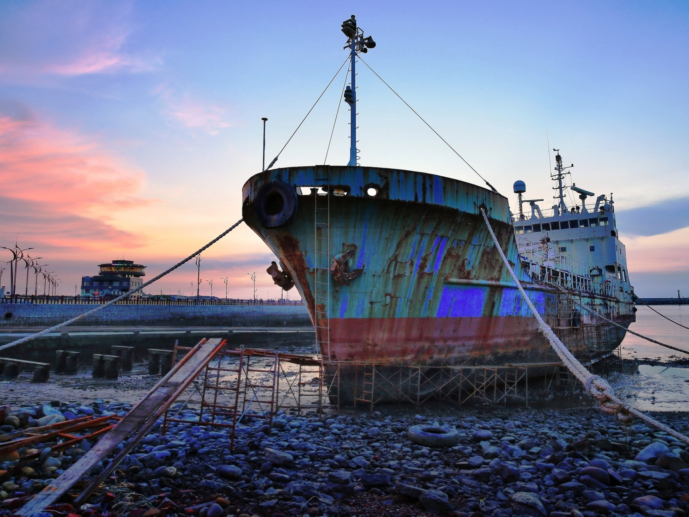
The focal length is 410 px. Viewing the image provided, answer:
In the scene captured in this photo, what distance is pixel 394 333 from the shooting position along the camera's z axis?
10364 millimetres

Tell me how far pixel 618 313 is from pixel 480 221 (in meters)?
23.5

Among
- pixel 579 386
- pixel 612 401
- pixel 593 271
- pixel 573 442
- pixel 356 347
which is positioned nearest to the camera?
pixel 612 401

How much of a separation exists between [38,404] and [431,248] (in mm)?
11019

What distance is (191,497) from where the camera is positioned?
17.0ft

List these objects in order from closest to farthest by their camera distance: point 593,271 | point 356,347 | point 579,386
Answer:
point 356,347
point 579,386
point 593,271

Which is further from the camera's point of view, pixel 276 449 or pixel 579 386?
pixel 579 386

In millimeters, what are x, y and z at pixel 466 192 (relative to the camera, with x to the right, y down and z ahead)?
(3298, -1792, 10839)

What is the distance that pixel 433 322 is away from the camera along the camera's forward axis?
35.2ft

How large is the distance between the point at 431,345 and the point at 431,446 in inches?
142

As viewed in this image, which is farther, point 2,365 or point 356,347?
point 2,365

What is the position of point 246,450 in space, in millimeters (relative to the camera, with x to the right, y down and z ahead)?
(-1648, 3250, 6942)

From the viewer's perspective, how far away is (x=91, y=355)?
72.1 ft

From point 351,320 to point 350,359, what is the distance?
3.25 feet

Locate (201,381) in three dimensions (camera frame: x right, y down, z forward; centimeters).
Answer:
(-587, 505, 1703)

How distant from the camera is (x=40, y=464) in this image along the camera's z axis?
578 cm

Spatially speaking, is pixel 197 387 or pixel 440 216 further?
pixel 440 216

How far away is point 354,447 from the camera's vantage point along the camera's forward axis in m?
7.35

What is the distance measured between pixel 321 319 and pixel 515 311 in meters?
7.05

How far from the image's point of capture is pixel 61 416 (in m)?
7.58

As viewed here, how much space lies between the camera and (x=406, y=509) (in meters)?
4.92

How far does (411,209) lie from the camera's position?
9943 mm

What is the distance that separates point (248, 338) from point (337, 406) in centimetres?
2033
